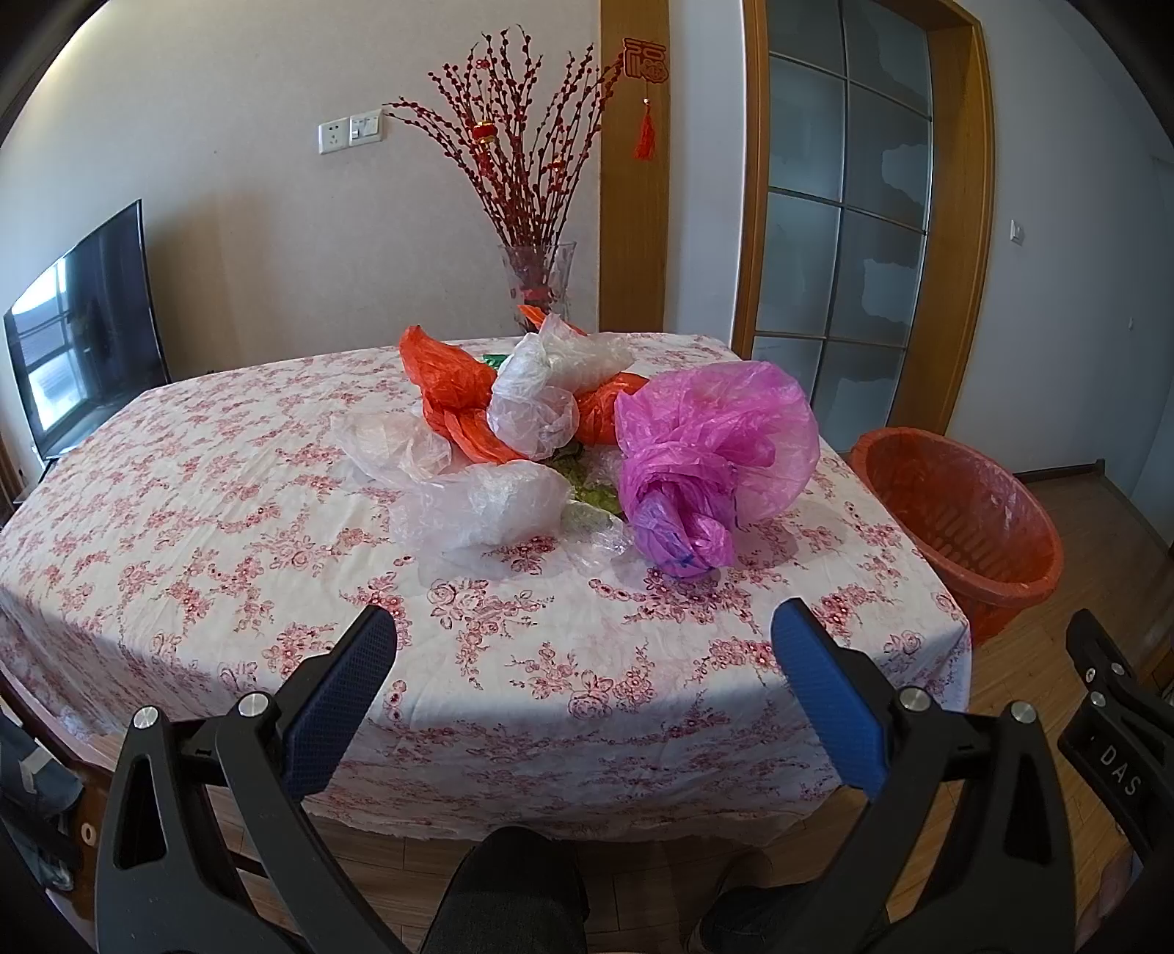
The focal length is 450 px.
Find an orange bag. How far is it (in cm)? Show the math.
Location: (596, 405)
Edges: (583, 443), (620, 373)
Size in pixels = sqrt((620 - 583)^2 + (443 - 373)^2) = 79 px
Physical size ≈ 6.0 cm
Depth = focal length * physical size / size in pixels = 450 * 6.0 / 79 = 34.2 cm
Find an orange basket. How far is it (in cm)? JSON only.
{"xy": [939, 488], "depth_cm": 46.1}
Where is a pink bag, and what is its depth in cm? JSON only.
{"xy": [719, 445], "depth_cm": 26.5}
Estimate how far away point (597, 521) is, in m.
0.298
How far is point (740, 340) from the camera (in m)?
1.121
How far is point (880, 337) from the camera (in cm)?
147.3
